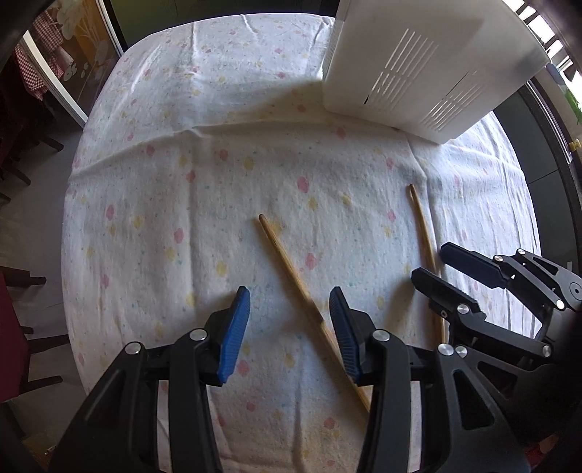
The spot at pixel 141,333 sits 11.3 cm from the camera.
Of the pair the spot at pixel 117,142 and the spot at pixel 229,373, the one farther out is the spot at pixel 117,142.
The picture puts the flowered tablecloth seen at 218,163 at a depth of 13.9 cm.
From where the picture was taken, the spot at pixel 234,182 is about 13.9 cm away.
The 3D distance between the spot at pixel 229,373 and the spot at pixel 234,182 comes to 11.1 cm.
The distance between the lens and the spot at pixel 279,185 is 14.1 cm.
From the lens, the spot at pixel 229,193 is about 13.7 cm away.
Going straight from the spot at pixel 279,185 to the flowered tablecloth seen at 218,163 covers 4.4 cm.
